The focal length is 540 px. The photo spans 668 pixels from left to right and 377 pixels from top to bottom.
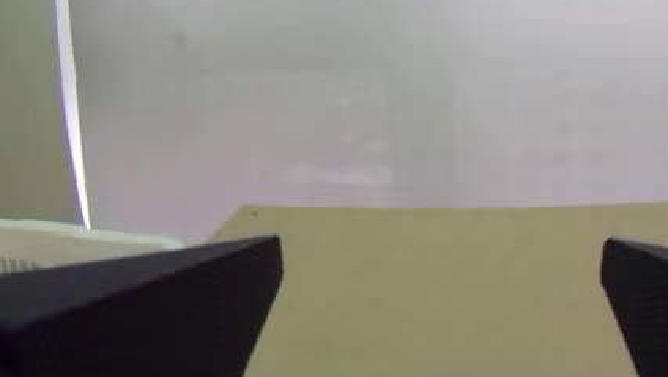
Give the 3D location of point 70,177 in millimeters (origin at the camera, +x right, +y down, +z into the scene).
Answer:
(-460, -5, 866)

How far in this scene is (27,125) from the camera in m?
0.859

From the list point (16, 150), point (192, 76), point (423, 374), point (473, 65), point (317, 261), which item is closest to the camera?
point (423, 374)

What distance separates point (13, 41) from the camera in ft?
2.653

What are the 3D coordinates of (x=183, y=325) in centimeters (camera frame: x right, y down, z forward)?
(-2.3, 2.1, 7.8)

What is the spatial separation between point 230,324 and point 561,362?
9.11 inches

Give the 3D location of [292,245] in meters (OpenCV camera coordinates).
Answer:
(-0.033, 0.045, 0.428)

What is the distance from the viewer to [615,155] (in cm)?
62.5

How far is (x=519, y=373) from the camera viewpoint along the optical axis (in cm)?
26.2

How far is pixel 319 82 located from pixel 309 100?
0.087ft

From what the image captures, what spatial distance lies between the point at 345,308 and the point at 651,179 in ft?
1.634

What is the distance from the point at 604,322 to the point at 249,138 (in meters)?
0.547

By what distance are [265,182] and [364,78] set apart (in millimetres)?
205

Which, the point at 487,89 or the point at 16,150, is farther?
the point at 16,150

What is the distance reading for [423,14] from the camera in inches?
24.53

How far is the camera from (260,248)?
0.334ft

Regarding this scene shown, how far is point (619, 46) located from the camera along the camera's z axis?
1.890ft

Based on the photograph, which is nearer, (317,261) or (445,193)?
(317,261)

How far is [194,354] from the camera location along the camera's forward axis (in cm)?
8.1

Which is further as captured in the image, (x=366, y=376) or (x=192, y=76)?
(x=192, y=76)

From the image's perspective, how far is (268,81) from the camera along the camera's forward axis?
703 millimetres

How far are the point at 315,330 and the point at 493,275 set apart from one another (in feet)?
0.422

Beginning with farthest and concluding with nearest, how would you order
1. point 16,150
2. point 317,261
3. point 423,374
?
point 16,150 > point 317,261 > point 423,374
